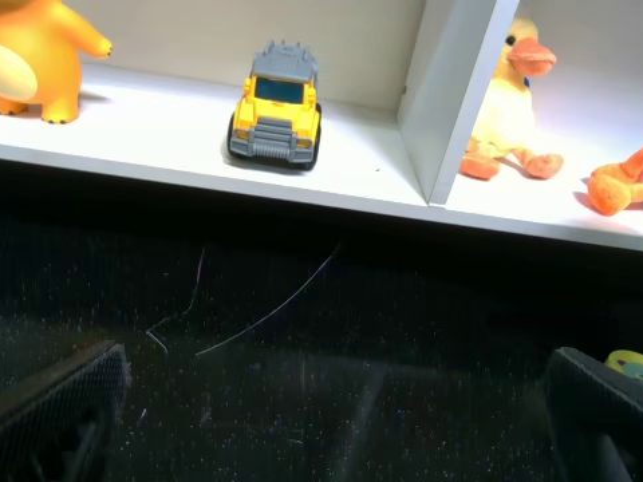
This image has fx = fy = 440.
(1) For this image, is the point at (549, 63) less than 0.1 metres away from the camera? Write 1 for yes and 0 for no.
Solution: 0
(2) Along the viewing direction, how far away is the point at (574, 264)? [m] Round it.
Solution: 0.44
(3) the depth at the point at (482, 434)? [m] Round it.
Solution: 0.27
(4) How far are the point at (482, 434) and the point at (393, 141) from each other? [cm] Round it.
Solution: 24
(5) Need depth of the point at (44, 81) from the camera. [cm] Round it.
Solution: 29
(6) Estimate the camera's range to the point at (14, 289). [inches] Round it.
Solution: 12
